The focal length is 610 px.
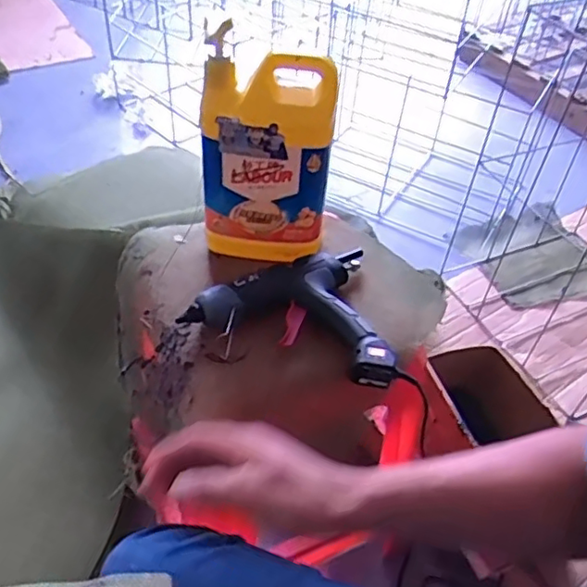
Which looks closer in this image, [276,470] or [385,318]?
[276,470]

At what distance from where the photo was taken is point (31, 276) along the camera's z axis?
3.911 ft

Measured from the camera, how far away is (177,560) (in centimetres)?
54.9

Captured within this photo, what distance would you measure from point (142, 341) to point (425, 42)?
100.7cm

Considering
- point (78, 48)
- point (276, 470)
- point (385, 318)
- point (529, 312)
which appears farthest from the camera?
point (78, 48)

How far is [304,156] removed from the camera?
65.3 centimetres

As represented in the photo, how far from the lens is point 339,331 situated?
0.70 meters

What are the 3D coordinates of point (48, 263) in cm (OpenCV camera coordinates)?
(-47.4, -5.8, 118.9)

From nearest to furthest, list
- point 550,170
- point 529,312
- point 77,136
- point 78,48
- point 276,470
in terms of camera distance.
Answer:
point 276,470 < point 529,312 < point 550,170 < point 77,136 < point 78,48

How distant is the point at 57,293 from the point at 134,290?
1.573 feet

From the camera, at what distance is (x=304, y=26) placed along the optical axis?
1.52 metres

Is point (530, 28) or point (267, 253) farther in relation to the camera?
point (530, 28)

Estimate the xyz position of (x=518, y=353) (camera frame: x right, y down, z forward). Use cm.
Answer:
(42.5, 11.3, 116.4)

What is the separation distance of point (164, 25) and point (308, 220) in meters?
1.20

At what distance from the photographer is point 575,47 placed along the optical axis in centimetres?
214.3

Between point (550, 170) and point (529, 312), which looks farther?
point (550, 170)

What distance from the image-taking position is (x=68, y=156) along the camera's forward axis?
1.87 meters

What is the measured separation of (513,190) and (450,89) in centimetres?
43.4

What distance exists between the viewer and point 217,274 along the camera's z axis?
0.78 meters

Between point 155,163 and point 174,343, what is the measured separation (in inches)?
35.63

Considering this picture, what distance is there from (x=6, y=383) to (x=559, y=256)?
3.878 ft

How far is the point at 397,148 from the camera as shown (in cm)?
185.0

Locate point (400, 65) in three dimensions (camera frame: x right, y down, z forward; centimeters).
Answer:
(25.5, -54.4, 146.6)
